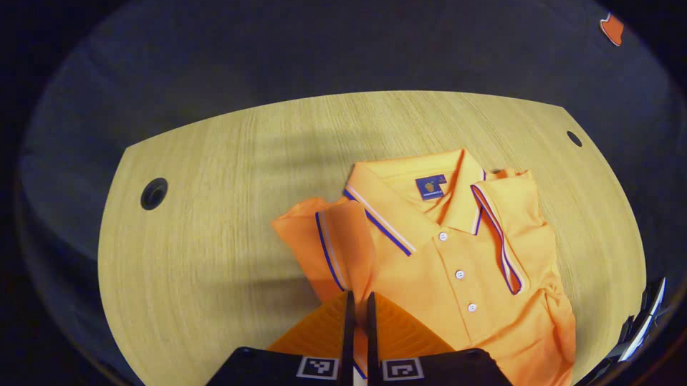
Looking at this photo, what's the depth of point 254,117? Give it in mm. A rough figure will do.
344 millimetres.
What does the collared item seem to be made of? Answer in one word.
Fabric
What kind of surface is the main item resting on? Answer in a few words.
A light wood-grain tabletop
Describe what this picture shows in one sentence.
A gripper with orange fingers reaches toward an orange collared shirt with white and blue trim lying on a table.
